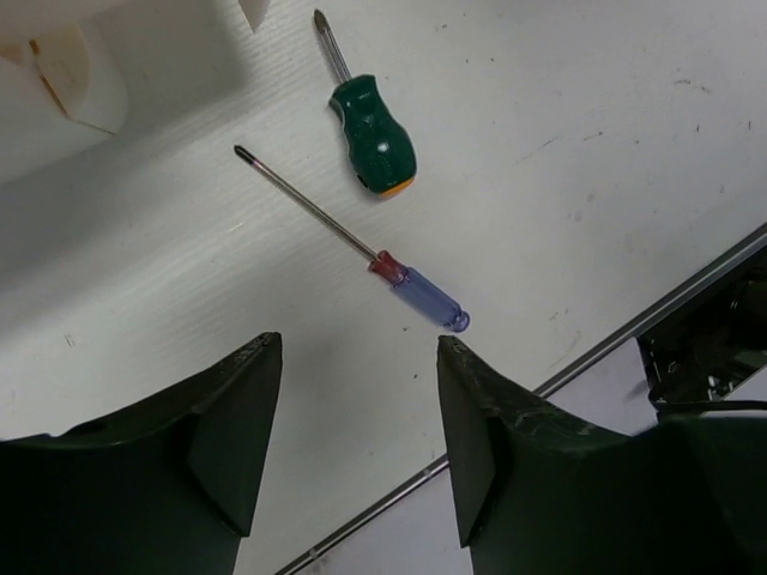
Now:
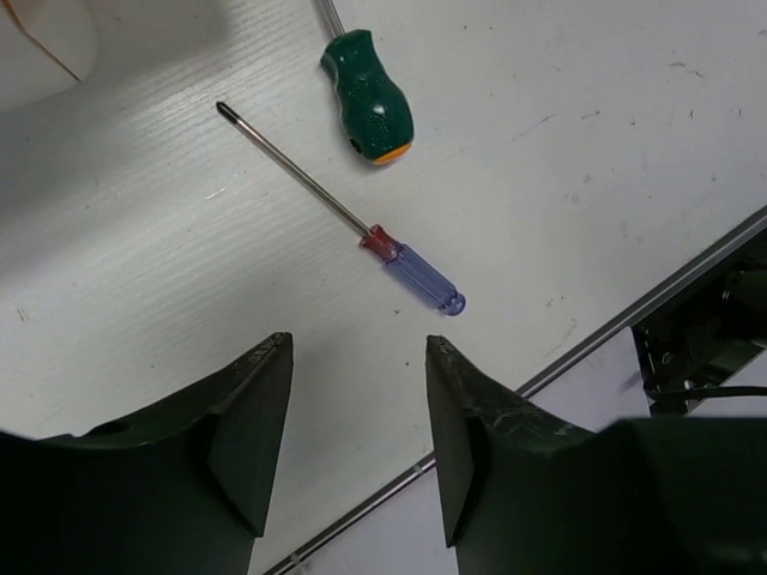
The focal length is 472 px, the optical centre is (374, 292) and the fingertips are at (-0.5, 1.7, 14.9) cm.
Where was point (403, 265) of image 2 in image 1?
[409, 287]
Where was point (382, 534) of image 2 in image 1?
[394, 533]
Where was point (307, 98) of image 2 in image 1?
[317, 136]
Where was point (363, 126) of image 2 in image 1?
[368, 165]
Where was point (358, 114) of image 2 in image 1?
[364, 154]
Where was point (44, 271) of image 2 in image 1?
[87, 301]
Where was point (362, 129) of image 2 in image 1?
[367, 168]
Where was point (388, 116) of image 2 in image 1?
[391, 154]
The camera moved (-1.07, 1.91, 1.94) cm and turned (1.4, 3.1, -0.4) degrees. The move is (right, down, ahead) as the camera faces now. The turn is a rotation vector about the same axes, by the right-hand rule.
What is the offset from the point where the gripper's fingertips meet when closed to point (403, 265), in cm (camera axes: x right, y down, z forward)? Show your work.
Match in image 1: (409, 287)
Lens distortion: small
Without the rotation = (409, 287) rotated by (-1.4, -3.1, 0.4) degrees = (383, 299)
Disparity in y = 299 - 265 = 34 px
Pixels from centre = 299 - 292 = 7 px
Depth = (focal length · move down - pixels from centre · move ahead) / disparity = (472 · 1.91 - 7 · 1.94) / 34 = (901.52 - 13.58) / 34 = 887.94 / 34 = 26.1 cm
Right of the camera = (x - centre x) · depth / focal length = (403 - 374) · 26.1 / 472 = 1.6 cm
Down from the camera = (y - centre y) · depth / focal length = (265 - 292) · 26.1 / 472 = -1.5 cm
From the fingertips = (right, down, depth) - fingertips = (1.6, -1.5, 26.1) - (-0.5, 1.7, 14.9) = (2.1, -3.2, 11.2) cm
Between the fingers? no
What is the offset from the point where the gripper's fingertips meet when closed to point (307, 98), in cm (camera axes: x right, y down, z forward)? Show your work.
Match in image 1: (317, 136)
Lens distortion: small
Without the rotation = (317, 136) rotated by (-1.4, -3.1, 0.4) degrees = (292, 147)
Disparity in y = 147 - 98 = 49 px
Pixels from centre = 147 - 292 = -145 px
Depth = (focal length · move down - pixels from centre · move ahead) / disparity = (472 · 1.91 - (-145) · 1.94) / 49 = (901.52 - (-281.3)) / 49 = 1182.82 / 49 = 24.1 cm
Right of the camera = (x - centre x) · depth / focal length = (307 - 374) · 24.1 / 472 = -3.4 cm
Down from the camera = (y - centre y) · depth / focal length = (98 - 292) · 24.1 / 472 = -9.9 cm
From the fingertips = (right, down, depth) - fingertips = (-3.4, -9.9, 24.1) - (-0.5, 1.7, 14.9) = (-2.9, -11.6, 9.2) cm
Between the fingers? no
